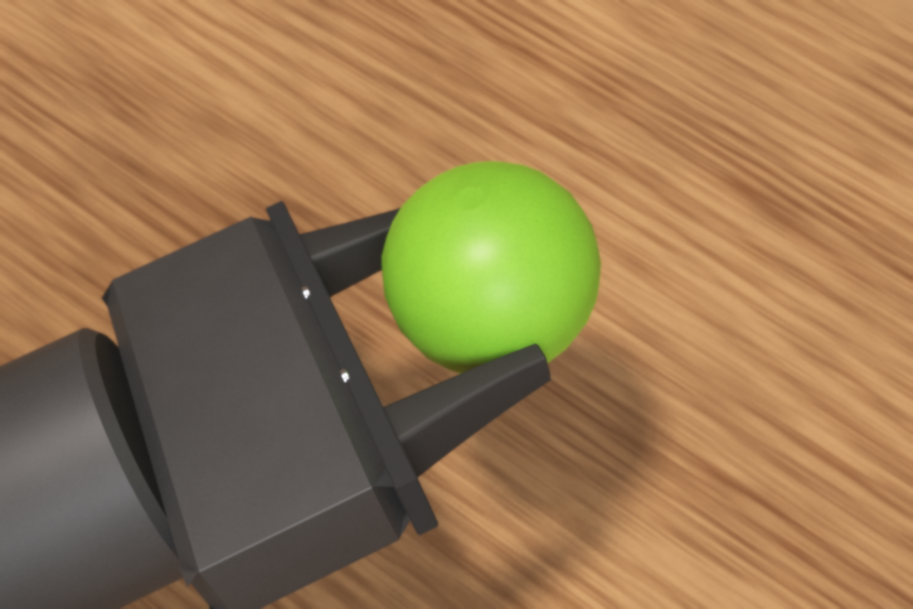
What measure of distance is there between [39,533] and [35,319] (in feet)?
0.64

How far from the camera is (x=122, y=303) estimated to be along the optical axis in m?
0.34

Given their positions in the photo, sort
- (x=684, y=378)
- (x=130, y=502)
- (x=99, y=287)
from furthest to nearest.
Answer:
(x=99, y=287)
(x=684, y=378)
(x=130, y=502)

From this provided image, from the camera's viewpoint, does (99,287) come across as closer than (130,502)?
No

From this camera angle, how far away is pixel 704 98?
1.540 ft

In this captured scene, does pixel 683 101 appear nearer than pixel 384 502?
No

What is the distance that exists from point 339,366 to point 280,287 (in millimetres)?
35

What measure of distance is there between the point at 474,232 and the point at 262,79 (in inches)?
8.47

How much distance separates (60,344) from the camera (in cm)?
30.8

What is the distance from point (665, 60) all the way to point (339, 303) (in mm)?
162

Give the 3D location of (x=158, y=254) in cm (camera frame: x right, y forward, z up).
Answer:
(-11.6, 46.6, 2.0)

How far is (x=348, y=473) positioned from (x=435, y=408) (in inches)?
1.11

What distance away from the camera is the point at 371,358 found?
1.465ft

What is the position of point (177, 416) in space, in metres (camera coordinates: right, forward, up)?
(-0.072, 0.310, -0.029)

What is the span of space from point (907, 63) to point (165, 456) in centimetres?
32.7

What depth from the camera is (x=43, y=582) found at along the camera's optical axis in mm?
290

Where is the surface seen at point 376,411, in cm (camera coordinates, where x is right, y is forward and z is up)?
(-2.0, 29.9, -2.7)

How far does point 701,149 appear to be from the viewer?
46.3cm

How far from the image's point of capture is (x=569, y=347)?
0.44m

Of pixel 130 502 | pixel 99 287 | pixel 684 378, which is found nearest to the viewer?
pixel 130 502

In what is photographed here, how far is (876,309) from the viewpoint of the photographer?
438mm

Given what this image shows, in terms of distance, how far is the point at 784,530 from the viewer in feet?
1.36

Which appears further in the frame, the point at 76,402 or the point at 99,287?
the point at 99,287
